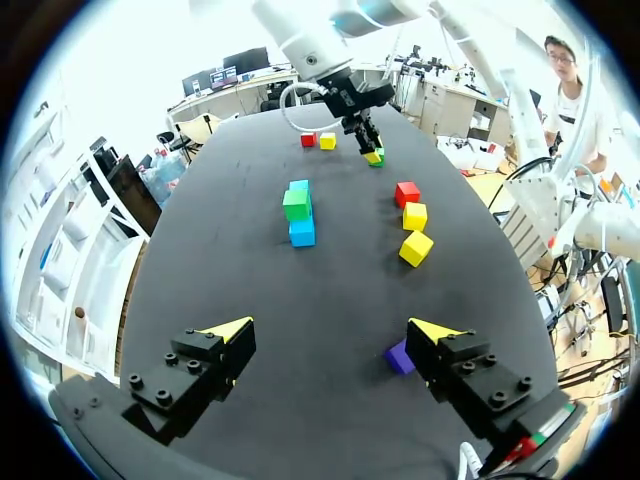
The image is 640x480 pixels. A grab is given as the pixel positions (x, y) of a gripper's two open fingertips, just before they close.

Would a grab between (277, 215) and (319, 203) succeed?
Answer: Yes

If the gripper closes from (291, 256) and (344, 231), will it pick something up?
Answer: No

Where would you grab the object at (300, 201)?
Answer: [[280, 221], [319, 216]]

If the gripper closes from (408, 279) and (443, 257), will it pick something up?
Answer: No

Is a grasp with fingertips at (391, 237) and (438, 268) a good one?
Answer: Yes

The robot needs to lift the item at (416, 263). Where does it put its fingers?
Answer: [[393, 239], [434, 266]]

